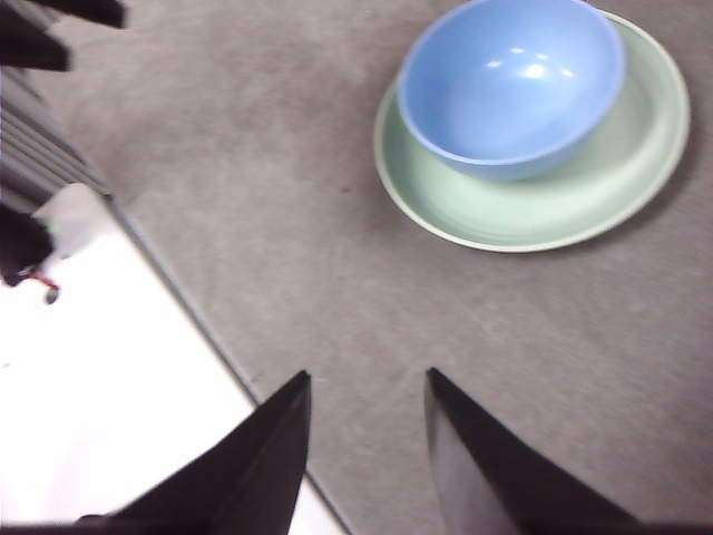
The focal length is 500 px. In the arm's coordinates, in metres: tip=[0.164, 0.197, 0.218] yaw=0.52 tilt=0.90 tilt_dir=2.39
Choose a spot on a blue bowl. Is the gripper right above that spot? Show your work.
Blue bowl: pixel (508, 83)
Going straight down, the gripper lands at: (485, 468)
Error right in the image ~ 0.045 m
Error up in the image ~ 0.259 m
Image right, in the arm's axes = (cos(yaw), sin(yaw)) = (cos(0.52), sin(0.52)) = (0.868, 0.497)
Image up, in the arm's axes = (-sin(yaw), cos(yaw)) = (-0.497, 0.868)
Move = error right * image right + error up * image up = 0.045 * (0.868, 0.497) + 0.259 * (-0.497, 0.868) = (-0.090, 0.247) m
New position = tip + move = (0.164, 0.197) + (-0.090, 0.247) = (0.074, 0.444) m
Length of the move = sqrt((-0.090)**2 + 0.247**2) = 0.263 m
Lined up (within 0.02 m)? 0.263 >= 0.02, so no
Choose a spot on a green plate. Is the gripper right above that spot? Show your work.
Green plate: pixel (558, 208)
Going straight down, the gripper lands at: (485, 468)
Error right in the image ~ 0.064 m
Error up in the image ~ 0.154 m
Image right, in the arm's axes = (cos(yaw), sin(yaw)) = (cos(0.52), sin(0.52)) = (0.868, 0.497)
Image up, in the arm's axes = (-sin(yaw), cos(yaw)) = (-0.497, 0.868)
Move = error right * image right + error up * image up = 0.064 * (0.868, 0.497) + 0.154 * (-0.497, 0.868) = (-0.021, 0.165) m
New position = tip + move = (0.164, 0.197) + (-0.021, 0.165) = (0.143, 0.362) m
Length of the move = sqrt((-0.021)**2 + 0.165**2) = 0.166 m
Lined up (within 0.02 m)? 0.166 >= 0.02, so no
